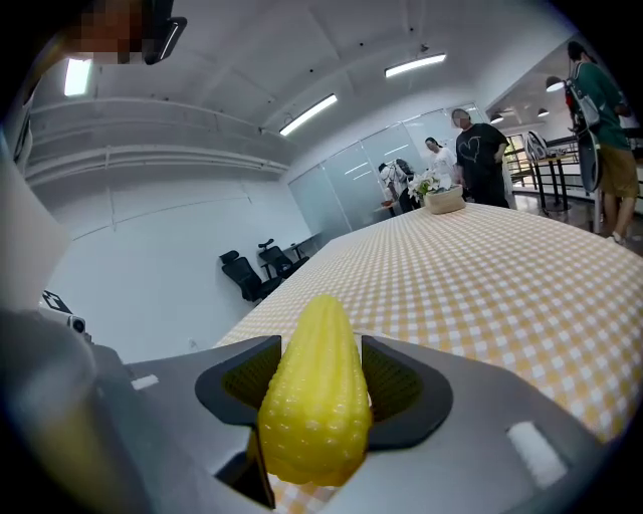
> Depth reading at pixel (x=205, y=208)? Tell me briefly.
2.08 meters or so.
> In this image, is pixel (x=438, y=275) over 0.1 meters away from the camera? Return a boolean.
True
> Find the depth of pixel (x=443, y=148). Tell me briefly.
I'd estimate 1.77 meters.
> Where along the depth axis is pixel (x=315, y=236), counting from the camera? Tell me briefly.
Maybe 4.10 meters.
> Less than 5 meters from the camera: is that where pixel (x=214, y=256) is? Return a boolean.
True
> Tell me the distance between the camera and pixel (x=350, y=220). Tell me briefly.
I'd say 3.62 meters.
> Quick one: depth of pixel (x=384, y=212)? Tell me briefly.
Roughly 3.26 meters.
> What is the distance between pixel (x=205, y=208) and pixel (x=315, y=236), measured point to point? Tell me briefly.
Around 2.69 meters.
